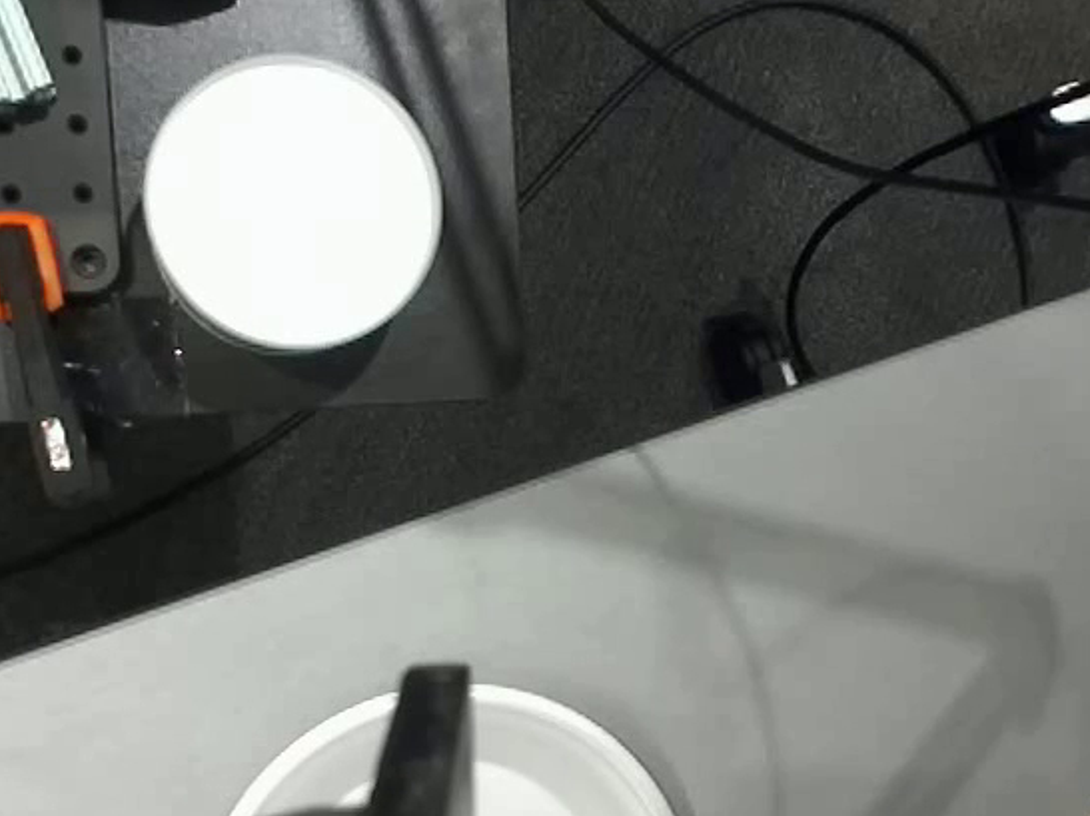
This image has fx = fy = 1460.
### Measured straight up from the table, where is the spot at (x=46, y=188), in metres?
About 0.06 m

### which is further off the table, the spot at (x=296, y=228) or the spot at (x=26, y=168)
The spot at (x=296, y=228)

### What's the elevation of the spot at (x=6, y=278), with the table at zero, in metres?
About 0.08 m

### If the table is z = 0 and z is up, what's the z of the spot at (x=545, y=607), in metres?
About 0.00 m

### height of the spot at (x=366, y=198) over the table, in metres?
About 0.11 m

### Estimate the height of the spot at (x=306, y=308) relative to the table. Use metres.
About 0.11 m

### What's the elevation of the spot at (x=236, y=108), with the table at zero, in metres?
About 0.11 m

